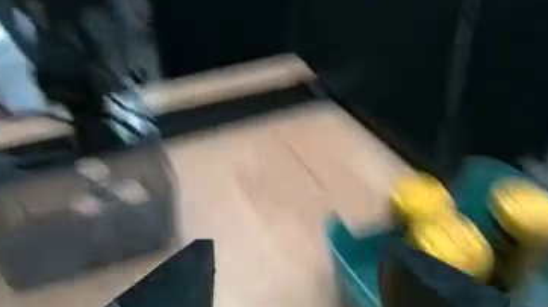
Relative to the gripper, the yellow-lidded jar at (447, 238) is on the right.
Relative to the gripper, the lid at (532, 217) is on the right.
The lid at (532, 217) sits 36.7 cm from the camera.
